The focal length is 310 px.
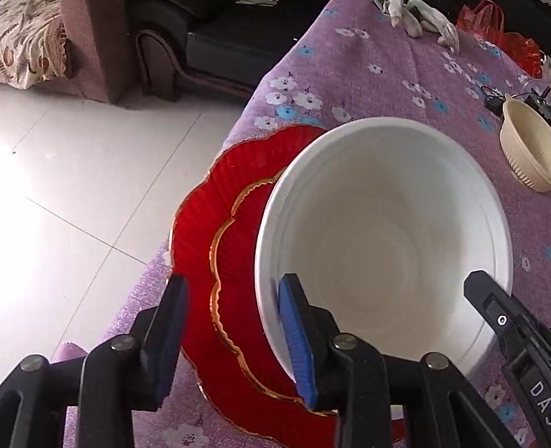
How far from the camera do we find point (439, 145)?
14.7 centimetres

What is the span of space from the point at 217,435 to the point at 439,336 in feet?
0.458

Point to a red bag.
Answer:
(483,16)

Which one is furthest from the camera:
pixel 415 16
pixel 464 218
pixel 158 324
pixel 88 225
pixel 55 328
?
pixel 88 225

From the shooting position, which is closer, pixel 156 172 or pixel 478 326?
pixel 478 326

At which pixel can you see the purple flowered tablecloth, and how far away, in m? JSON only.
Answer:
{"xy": [387, 62], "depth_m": 0.362}

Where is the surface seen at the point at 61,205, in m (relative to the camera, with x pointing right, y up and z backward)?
(-0.819, 0.059, -0.996)

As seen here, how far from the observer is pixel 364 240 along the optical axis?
16.6 cm

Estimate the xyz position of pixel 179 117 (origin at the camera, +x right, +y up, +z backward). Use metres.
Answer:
(-0.414, 0.462, -1.255)

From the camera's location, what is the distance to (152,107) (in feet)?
4.132

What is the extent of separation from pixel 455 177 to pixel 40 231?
49.52 inches

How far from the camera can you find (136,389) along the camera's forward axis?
0.063 meters

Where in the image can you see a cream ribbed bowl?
(537, 153)

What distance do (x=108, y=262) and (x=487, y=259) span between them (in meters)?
1.059

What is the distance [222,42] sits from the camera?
0.945 m

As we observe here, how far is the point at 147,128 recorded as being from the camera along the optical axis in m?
1.207

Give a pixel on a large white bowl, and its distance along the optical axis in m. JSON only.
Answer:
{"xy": [387, 224], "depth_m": 0.168}

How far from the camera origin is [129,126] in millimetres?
1197

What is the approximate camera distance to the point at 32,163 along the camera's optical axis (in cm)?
104.3

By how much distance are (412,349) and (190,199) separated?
147 millimetres
